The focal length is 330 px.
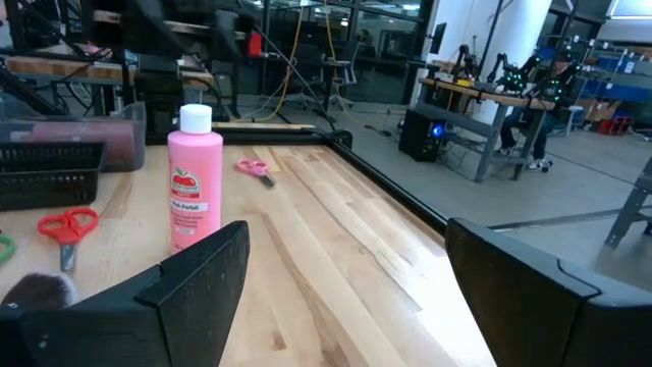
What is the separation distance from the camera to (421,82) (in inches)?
138.22

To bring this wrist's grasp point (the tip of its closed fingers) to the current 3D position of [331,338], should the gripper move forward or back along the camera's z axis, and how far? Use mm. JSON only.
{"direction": "forward", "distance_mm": 178}

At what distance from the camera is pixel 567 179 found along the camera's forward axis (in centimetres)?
355.3

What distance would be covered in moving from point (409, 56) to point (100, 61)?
444.9cm

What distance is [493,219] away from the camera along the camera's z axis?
241.3 centimetres

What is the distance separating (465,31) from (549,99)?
1.443 m

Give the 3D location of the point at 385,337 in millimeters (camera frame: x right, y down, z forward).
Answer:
(55, 141, 296)

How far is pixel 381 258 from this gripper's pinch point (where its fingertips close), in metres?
0.314

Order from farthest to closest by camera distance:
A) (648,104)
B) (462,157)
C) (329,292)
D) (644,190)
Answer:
(648,104)
(462,157)
(644,190)
(329,292)

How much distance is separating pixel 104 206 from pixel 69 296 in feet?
0.572

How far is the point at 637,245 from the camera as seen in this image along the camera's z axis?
2.369 m

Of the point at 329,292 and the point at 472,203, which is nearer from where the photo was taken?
the point at 329,292

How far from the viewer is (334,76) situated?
15.030 feet

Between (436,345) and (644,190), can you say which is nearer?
(436,345)

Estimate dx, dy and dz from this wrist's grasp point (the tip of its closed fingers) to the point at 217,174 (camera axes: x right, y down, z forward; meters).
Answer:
(-0.113, -0.025, 0.208)

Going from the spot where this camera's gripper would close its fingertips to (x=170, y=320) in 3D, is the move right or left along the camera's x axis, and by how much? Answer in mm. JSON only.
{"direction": "left", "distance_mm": 39}

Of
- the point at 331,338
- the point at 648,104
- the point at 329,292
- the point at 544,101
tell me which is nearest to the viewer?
the point at 331,338

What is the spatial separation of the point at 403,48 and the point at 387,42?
286 millimetres

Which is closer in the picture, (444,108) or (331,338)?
(331,338)

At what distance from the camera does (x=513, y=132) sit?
3417 millimetres

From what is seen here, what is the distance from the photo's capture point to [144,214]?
1.384 feet

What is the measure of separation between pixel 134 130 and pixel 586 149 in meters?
5.813

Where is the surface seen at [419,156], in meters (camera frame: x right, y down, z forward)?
(0.978, -0.255, 3.408)

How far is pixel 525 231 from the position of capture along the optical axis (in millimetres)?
2336

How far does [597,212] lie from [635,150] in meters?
3.309

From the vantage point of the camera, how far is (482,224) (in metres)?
2.302

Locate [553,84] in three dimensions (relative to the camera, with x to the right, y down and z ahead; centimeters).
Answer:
(227.3, -96.1, 323.3)
